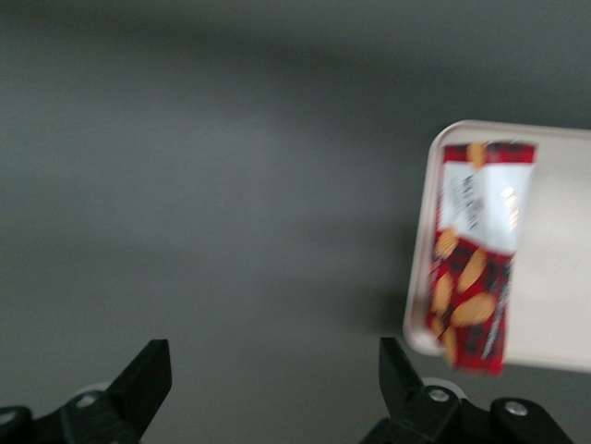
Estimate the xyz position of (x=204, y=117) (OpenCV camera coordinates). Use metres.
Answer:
(-0.106, -0.124, 0.406)

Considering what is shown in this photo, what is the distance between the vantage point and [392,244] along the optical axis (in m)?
0.416

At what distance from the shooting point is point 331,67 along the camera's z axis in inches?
15.33

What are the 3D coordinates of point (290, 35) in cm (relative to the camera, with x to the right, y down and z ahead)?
(-0.8, -20.7, 38.7)

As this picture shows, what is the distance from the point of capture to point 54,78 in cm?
41.0

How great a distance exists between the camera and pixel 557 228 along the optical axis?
399 mm

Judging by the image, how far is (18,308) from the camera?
0.459m

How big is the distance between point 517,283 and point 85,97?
1.784 feet

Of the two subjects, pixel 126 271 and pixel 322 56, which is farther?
pixel 126 271

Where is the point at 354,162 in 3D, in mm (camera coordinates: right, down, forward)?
(63, -73, 403)

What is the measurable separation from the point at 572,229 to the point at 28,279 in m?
0.656

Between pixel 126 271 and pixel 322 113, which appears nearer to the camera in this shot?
pixel 322 113

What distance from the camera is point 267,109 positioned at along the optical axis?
40.0 cm

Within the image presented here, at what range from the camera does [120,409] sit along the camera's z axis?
0.109 m

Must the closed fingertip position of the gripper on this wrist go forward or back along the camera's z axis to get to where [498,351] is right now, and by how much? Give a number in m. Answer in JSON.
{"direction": "forward", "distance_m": 0.159}

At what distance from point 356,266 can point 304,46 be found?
253mm

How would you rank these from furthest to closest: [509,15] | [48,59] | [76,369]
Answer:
1. [76,369]
2. [48,59]
3. [509,15]

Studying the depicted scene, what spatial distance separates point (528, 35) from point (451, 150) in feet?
0.476

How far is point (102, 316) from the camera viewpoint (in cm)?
45.4

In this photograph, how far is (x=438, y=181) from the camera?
0.401 meters

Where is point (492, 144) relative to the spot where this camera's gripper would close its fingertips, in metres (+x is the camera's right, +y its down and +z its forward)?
(0.177, -0.122, 0.138)

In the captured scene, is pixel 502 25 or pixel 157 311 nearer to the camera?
pixel 502 25

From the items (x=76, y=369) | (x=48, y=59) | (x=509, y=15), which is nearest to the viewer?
(x=509, y=15)

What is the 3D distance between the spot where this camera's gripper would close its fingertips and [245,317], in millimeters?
289

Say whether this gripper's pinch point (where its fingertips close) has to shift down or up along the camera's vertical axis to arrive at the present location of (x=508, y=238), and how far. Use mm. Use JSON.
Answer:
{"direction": "up", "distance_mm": 43}

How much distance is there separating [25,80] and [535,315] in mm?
652

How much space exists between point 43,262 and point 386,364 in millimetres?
472
